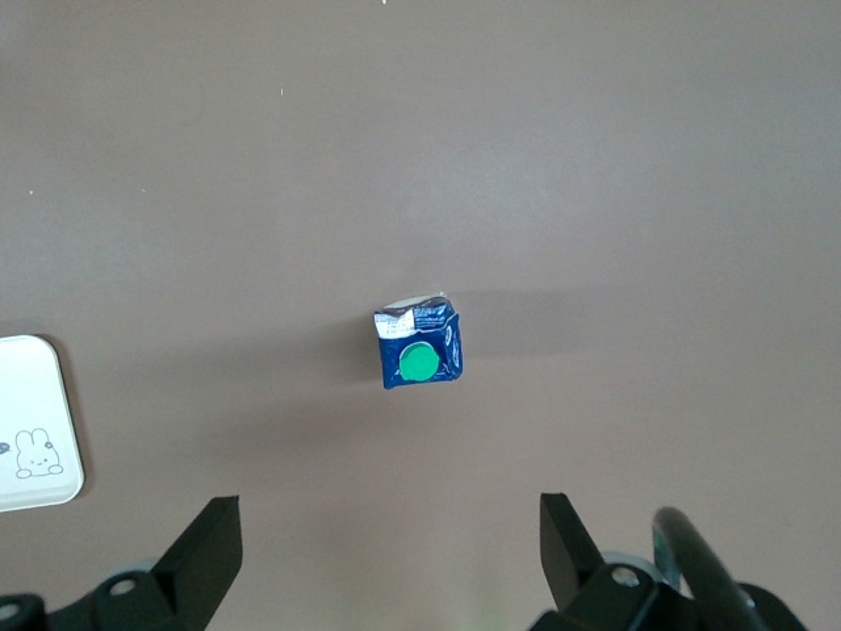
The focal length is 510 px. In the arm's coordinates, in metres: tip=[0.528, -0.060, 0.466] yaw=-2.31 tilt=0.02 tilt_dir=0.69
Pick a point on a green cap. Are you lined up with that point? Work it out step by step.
Green cap: pixel (418, 358)
Going straight down, the gripper lands at: (413, 353)
Error right in the image ≈ 0.004 m
Error up in the image ≈ -0.004 m
Image right, in the arm's axes = (cos(yaw), sin(yaw)) = (cos(-2.31), sin(-2.31)) = (-0.674, -0.739)
Image up, in the arm's axes = (-sin(yaw), cos(yaw)) = (0.739, -0.674)
Move = error right × image right + error up × image up = 0.004 × (-0.674, -0.739) + (-0.004) × (0.739, -0.674) = (-0.006, 0.000) m
Goal = tip + move = (0.528, -0.060) + (-0.006, 0.000) = (0.522, -0.060) m
Length of the move = √((-0.006)² + 0.000²) = 0.006 m
Lined up (within 0.02 m)? 0.006 < 0.02, so yes
